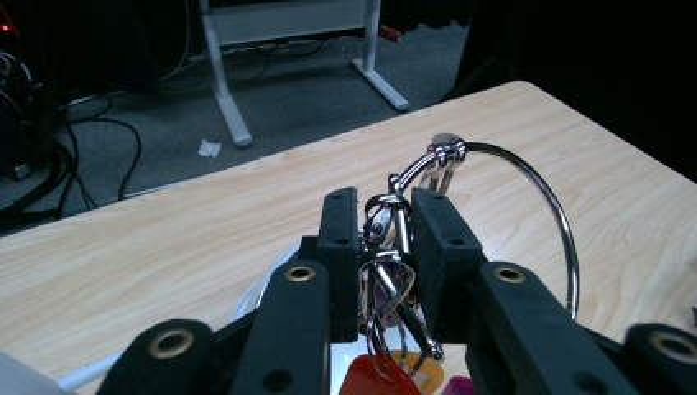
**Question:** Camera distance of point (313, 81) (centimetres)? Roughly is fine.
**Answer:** 181 cm, roughly.

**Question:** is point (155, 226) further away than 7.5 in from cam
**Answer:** Yes

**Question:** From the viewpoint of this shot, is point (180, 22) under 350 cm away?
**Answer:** Yes

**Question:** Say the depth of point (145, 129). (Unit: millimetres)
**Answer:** That's 1471 mm.

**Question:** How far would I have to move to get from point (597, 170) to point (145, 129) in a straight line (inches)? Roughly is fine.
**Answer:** Roughly 61 in in a straight line.

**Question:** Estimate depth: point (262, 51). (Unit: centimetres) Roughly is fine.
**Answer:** It's 198 cm away.

